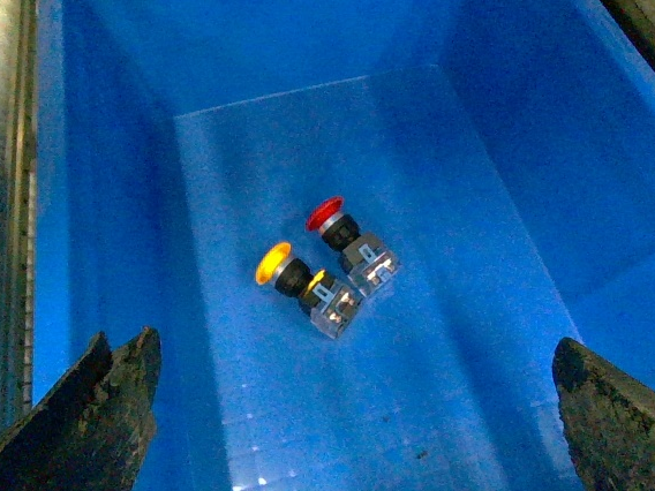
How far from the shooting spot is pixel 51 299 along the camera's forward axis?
201mm

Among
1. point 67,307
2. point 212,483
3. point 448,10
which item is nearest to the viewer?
point 67,307

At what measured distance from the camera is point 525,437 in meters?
0.32

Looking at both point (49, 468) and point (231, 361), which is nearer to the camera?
point (49, 468)

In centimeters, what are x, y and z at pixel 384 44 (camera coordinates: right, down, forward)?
(5.6, -19.6, 44.7)

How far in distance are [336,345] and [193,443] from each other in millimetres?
123

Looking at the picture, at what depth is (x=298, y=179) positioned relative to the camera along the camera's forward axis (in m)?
0.42

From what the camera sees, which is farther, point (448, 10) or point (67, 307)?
point (448, 10)

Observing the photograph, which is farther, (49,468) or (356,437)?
(356,437)

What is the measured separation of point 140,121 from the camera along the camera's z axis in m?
0.41

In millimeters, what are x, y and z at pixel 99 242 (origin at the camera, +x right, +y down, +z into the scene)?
(-126, -2, 250)

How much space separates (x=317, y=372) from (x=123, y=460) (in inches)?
10.38

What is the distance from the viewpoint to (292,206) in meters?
0.41

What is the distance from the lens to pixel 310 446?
31.9 centimetres

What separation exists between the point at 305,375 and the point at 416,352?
8.6 cm

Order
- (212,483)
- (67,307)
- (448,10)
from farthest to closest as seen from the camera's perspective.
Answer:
(448,10) → (212,483) → (67,307)

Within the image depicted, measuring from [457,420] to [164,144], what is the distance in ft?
1.16

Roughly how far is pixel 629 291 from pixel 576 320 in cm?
6.5

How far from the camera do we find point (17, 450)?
0.217 ft

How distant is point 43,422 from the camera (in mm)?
71

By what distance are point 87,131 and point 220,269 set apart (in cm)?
15.1

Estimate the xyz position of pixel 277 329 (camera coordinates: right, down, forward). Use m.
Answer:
(-0.039, 0.065, 0.355)

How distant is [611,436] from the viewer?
8.2cm
